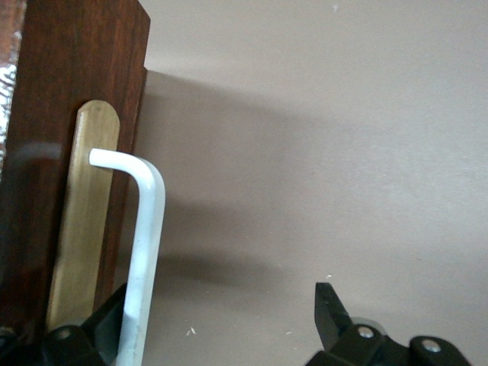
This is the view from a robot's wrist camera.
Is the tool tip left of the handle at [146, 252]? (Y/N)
N
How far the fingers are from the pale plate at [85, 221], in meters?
The gap is 0.084 meters.
